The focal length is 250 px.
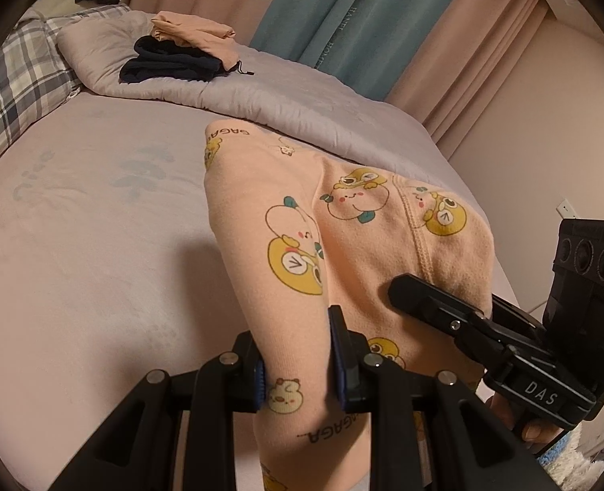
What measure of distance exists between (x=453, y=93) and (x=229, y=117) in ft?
4.617

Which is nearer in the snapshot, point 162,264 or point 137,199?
point 162,264

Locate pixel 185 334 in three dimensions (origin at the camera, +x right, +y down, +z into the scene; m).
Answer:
(-0.115, 0.087, 0.211)

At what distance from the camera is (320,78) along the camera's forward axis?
926 millimetres

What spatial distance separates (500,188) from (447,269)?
1.508m

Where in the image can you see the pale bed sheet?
(89, 237)

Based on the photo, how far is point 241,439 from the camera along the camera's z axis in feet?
0.544

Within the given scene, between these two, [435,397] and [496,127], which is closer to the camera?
[435,397]

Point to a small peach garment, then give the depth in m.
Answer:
(365, 245), 0.129 m

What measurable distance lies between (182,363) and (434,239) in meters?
0.228

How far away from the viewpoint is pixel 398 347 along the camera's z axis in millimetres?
114

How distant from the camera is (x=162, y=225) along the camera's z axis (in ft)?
0.899

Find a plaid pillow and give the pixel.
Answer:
(21, 81)

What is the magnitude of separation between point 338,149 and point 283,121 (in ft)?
0.515

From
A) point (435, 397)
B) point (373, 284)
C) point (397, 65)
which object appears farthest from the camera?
point (397, 65)

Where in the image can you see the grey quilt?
(289, 97)

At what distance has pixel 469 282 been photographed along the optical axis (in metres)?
0.108

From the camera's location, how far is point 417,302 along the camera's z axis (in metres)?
0.107

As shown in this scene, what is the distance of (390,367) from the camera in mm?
72

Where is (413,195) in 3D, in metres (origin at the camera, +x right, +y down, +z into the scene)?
(0.069, -0.031, 0.139)

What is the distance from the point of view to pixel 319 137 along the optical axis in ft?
1.857
